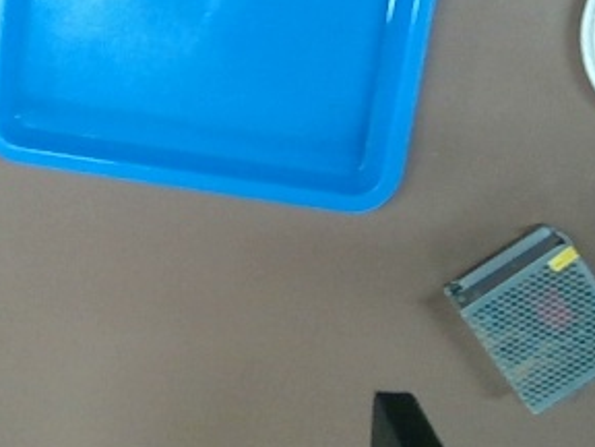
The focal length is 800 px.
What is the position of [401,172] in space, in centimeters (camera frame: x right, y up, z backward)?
(7.9, 4.1, -63.8)

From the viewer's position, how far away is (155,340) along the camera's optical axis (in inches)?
27.07

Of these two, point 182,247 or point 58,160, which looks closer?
point 58,160

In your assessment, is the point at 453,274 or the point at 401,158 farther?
the point at 453,274

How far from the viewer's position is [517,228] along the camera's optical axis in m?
0.69

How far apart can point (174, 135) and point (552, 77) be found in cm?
30.6

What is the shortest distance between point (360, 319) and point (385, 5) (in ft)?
0.86

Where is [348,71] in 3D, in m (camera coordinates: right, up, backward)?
(0.039, 0.122, -0.643)

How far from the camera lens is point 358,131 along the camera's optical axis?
2.152ft

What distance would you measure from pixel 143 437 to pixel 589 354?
1.227ft

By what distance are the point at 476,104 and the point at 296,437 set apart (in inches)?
12.66

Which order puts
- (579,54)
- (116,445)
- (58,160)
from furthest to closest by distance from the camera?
(116,445)
(579,54)
(58,160)

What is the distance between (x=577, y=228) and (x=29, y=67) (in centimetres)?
46.7

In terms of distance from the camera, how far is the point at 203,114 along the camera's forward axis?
0.64m

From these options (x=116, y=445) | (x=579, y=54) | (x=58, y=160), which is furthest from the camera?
(x=116, y=445)

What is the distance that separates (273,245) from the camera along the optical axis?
0.68 meters

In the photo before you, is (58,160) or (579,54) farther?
(579,54)

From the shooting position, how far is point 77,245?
2.160 ft

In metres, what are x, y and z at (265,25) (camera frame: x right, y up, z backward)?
(-0.026, 0.157, -0.626)

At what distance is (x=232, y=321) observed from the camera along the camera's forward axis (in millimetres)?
690

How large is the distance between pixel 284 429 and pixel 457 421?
149 millimetres

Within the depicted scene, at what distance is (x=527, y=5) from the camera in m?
0.65

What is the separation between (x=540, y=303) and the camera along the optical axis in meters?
0.67
